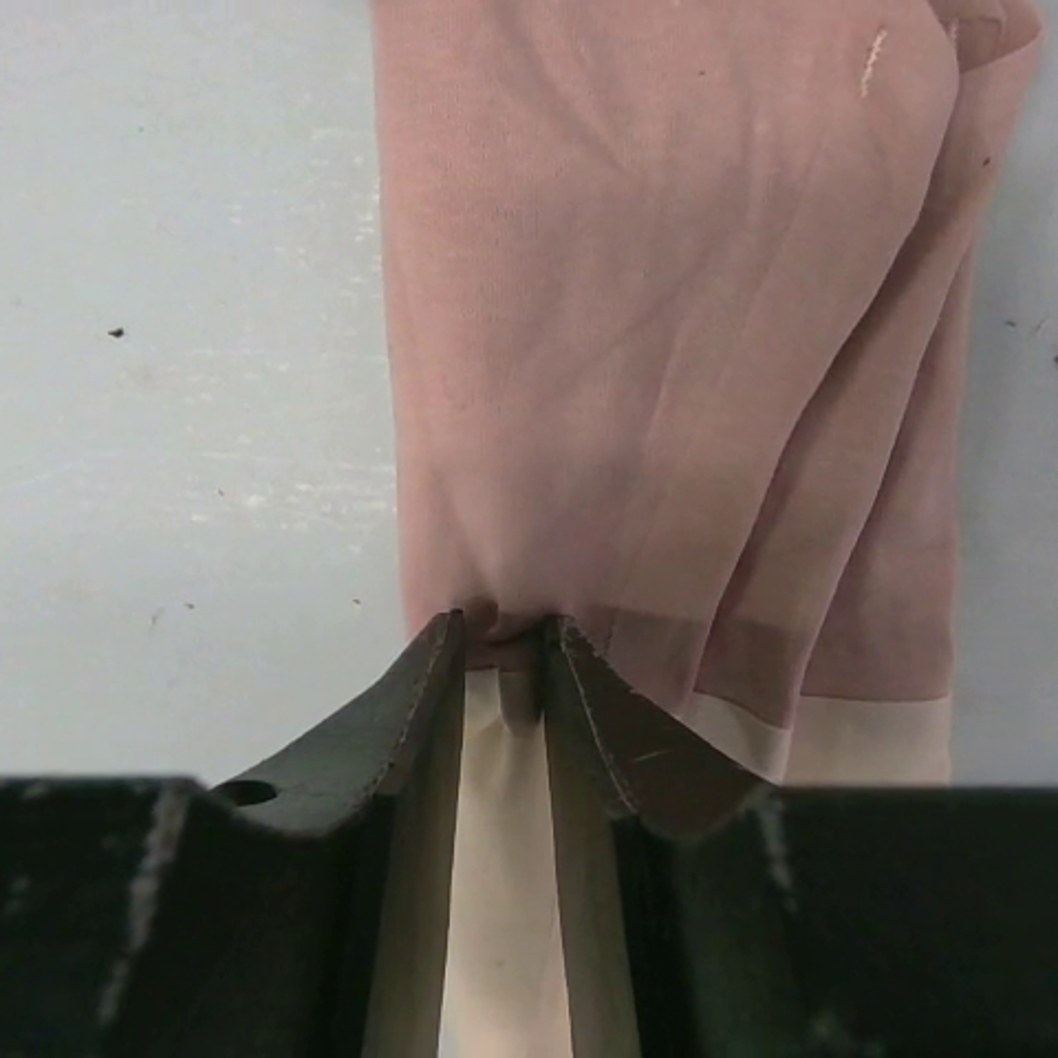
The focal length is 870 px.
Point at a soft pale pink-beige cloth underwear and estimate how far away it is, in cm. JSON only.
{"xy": [682, 221], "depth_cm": 12.8}
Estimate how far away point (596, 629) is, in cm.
14.7
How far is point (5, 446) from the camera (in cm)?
16.2
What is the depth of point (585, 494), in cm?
14.0
